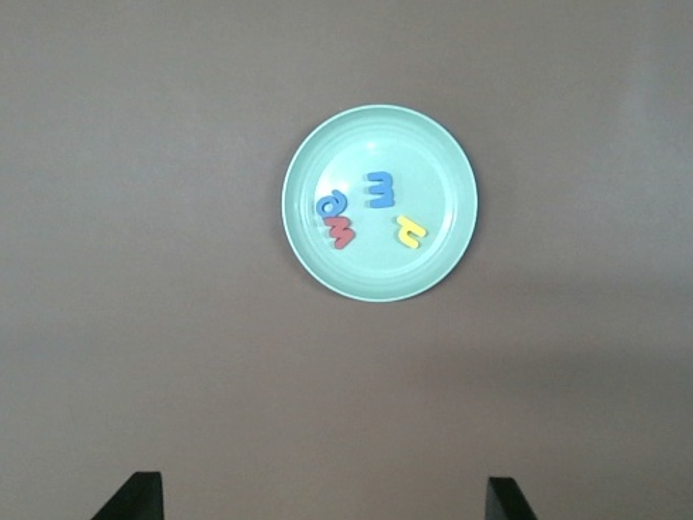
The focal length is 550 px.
Please tell me the depth of pixel column 512, row 350 as seen from the camera. Round it.
0.59 meters
Depth to pixel column 345, row 478, please. Round it.
0.62 meters
Can you estimate how far pixel column 515, row 369 is from pixel column 424, row 78? Round it.
0.33 meters
I'd like the distance from the camera to pixel column 513, row 251. Round it.
0.59 meters
I'd like the distance from the camera to pixel column 424, row 78. Round it.
0.58 meters
Distance of pixel column 515, row 369 from the lens? Round it.
0.60 meters
Report the point-to-point distance between pixel column 512, row 350 and pixel column 345, row 478. Round it.
0.24 meters
